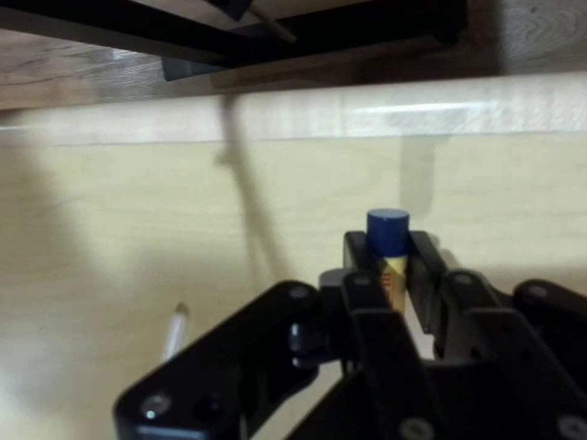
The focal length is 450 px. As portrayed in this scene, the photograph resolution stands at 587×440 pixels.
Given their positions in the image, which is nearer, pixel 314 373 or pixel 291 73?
pixel 314 373

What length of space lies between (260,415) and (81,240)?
24.9 cm

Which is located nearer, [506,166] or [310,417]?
[310,417]

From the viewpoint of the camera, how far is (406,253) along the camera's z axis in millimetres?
158

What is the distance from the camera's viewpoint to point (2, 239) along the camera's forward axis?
0.337 meters

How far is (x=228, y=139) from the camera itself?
25.2 centimetres

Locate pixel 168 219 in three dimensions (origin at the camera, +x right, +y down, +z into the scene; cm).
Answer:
(-7.7, -0.1, 28.0)

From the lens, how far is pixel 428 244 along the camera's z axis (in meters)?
0.155

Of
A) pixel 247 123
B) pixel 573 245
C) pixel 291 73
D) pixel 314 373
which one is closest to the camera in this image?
pixel 314 373

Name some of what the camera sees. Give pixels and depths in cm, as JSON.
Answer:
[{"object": "smooth-looking round barrel", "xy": [395, 281], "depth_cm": 15.8}]

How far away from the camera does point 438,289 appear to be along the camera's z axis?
12.9cm

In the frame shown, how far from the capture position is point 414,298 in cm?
14.8

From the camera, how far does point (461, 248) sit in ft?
0.727

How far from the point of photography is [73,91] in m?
1.311

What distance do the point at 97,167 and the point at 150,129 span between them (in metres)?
0.049

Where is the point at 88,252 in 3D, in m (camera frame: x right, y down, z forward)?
(-0.139, 0.022, 0.310)

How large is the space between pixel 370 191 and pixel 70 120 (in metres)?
0.197

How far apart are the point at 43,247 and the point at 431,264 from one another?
28.7cm
